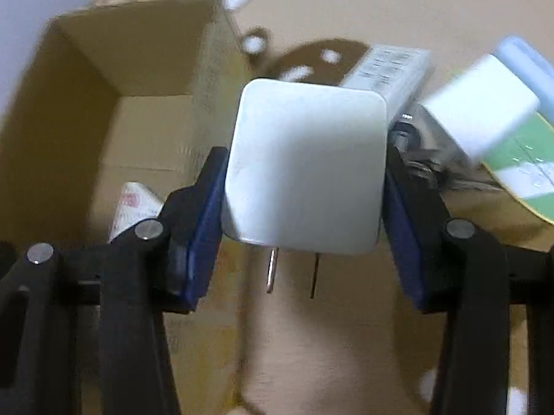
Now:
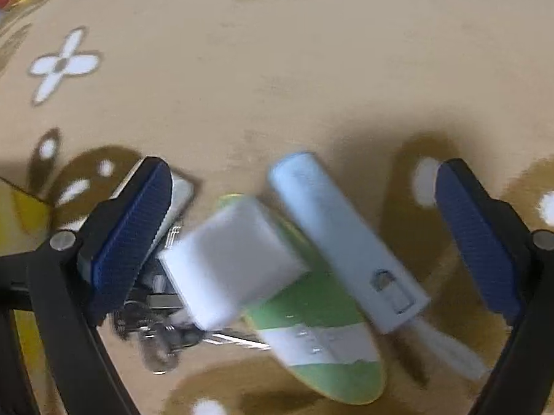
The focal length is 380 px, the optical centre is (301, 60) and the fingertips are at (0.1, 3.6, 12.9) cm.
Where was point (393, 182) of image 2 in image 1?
out of view
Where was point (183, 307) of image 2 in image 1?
[445, 148]
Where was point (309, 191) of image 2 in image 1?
[530, 57]
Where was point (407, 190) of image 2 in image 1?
out of view
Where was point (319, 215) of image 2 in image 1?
[540, 72]
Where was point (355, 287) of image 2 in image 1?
out of view
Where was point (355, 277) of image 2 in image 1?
out of view
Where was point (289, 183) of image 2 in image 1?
[514, 51]
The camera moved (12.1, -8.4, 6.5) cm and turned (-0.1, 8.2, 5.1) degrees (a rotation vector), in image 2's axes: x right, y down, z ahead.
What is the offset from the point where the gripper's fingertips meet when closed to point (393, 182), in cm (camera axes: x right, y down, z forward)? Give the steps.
Match in image 1: out of view, so can't triangulate
Depth: about 20.4 cm
Right of the camera: about 5.2 cm
Down from the camera: about 6.9 cm
Offset = (right, down, depth) - fingertips = (5.2, 6.9, 20.4) - (0.1, 3.6, 12.9) = (5.1, 3.3, 7.5) cm
Is that point where the fingertips would close? no
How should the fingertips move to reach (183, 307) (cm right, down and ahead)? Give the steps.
Match in image 1: (445, 148)
Lens distortion: too large to triangulate
Depth: about 17.4 cm
Right of the camera: about -6.7 cm
Down from the camera: about 14.0 cm
Offset = (right, down, depth) - fingertips = (-6.7, 14.0, 17.4) - (0.1, 3.6, 12.9) = (-6.8, 10.4, 4.5) cm
Is that point where the fingertips would close? no
